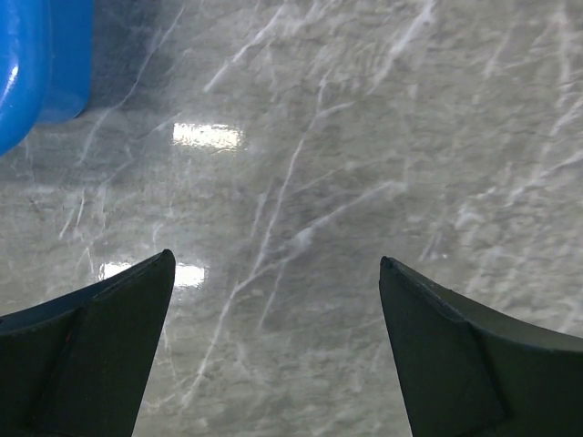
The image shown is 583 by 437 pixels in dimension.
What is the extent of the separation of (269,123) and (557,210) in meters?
0.257

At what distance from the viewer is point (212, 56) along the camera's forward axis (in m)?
0.251

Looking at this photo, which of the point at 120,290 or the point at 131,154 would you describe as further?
the point at 131,154

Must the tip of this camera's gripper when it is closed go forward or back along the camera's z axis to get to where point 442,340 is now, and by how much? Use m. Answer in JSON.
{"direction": "back", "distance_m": 0.061}

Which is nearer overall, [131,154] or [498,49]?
[131,154]

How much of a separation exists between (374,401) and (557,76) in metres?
0.309

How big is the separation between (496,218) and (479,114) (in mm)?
87

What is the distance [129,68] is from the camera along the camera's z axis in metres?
0.246

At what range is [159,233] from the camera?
0.264 meters

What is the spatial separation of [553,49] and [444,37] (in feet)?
0.306

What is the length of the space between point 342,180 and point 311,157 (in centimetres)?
3.1

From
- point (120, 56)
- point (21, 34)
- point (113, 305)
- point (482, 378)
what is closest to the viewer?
point (482, 378)

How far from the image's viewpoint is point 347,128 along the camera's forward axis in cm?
27.1

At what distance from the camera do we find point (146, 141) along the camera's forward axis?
9.99 inches

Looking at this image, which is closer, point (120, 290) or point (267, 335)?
point (120, 290)

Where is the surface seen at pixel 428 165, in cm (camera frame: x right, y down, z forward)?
(11.0, -4.4, 28.3)

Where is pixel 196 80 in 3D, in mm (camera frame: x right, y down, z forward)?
(-67, -100, 252)

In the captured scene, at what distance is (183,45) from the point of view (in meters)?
0.248

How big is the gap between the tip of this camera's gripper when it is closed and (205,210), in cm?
13.2

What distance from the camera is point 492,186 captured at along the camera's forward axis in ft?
0.958

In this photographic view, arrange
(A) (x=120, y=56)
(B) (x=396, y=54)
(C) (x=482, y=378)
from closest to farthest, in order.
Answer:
(C) (x=482, y=378), (A) (x=120, y=56), (B) (x=396, y=54)

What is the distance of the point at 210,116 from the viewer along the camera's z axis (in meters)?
0.257

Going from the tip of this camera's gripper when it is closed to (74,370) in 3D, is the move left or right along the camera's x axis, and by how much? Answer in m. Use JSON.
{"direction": "left", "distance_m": 0.045}

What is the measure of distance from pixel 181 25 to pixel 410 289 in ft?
0.774

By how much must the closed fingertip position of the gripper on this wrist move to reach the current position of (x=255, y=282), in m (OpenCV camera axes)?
(-0.021, 0.031, 0.129)

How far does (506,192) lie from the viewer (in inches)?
11.59

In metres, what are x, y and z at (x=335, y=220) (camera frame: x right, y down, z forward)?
(0.035, 0.000, 0.279)
